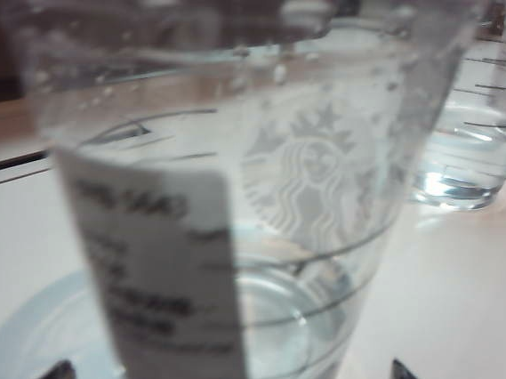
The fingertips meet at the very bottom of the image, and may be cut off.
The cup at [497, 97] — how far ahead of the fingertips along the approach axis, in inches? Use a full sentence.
Ignoring sideways offset, the cup at [497, 97] is ahead of the fingertips along the gripper's pointing direction by 6.3 in.
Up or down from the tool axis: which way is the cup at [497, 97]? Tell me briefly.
Move up.
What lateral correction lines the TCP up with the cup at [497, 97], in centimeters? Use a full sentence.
For the fingers to line up with the cup at [497, 97], the hand should shift 13.1 cm to the right.
